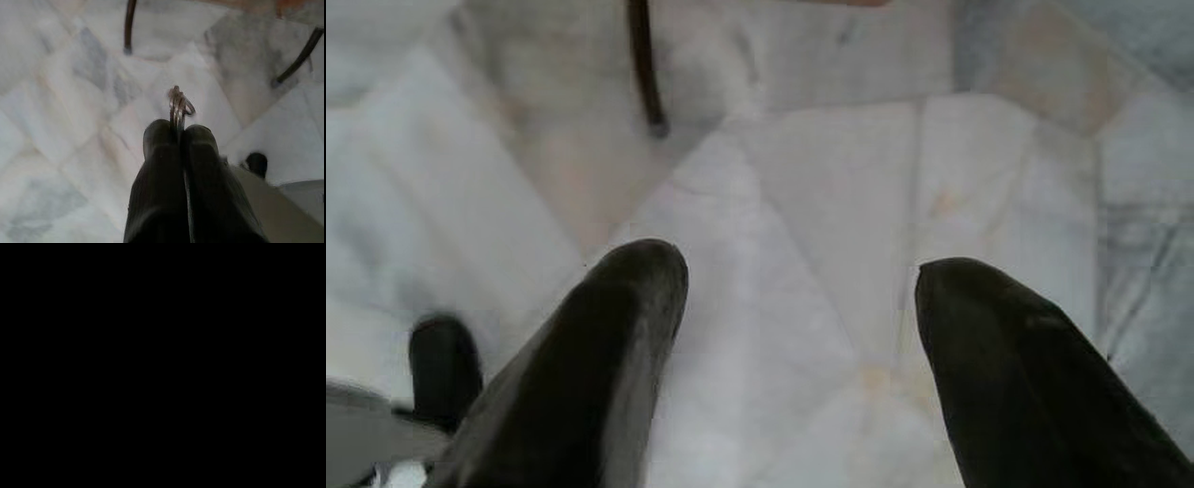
Figure out whether the spot at pixel (279, 15) or the pale marble floor at pixel (61, 101) is nearer the camera.
the spot at pixel (279, 15)
Which is nearer to us in this shot, the spot at pixel (187, 131) or the spot at pixel (98, 89)?
the spot at pixel (187, 131)
Give the depth of the spot at pixel (53, 47) relative to the camera.
62.1 cm
Measure the straight-line distance from the spot at pixel (187, 47) to the pale marble floor at pixel (61, 101).
41.9 cm
What's the camera depth reading for the spot at pixel (172, 152)?
7.3 cm
